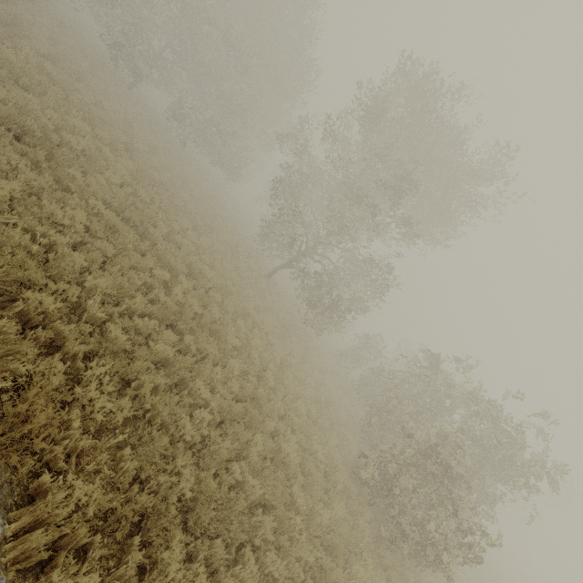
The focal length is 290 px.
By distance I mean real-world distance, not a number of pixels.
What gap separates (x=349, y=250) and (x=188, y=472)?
16.4 meters

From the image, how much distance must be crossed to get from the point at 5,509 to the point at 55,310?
2683mm

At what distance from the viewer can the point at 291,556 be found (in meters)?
5.68

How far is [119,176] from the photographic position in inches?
446

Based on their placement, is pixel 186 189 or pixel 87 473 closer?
pixel 87 473

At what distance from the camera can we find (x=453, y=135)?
55.2ft

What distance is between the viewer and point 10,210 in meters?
5.84

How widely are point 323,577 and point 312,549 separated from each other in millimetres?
482

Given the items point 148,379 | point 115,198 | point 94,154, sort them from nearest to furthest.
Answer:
point 148,379 → point 115,198 → point 94,154

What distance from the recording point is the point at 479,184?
16109 millimetres

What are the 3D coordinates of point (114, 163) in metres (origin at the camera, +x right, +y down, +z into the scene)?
(-6.89, -4.97, 11.33)

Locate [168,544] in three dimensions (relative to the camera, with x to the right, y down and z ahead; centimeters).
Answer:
(-162, 335, 387)

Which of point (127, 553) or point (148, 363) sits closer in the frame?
point (127, 553)

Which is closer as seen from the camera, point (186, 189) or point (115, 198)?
point (115, 198)

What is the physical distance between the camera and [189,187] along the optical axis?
20.2m

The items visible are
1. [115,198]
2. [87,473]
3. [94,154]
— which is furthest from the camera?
[94,154]

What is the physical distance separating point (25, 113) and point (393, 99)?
626 inches

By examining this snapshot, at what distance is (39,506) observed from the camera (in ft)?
10.1

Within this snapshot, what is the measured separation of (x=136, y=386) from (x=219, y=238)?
13102mm

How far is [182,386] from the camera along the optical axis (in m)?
6.78

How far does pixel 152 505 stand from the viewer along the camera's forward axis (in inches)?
157

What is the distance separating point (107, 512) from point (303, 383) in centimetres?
1059

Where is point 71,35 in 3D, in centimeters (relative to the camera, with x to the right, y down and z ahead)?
(-1525, -1777, 2020)
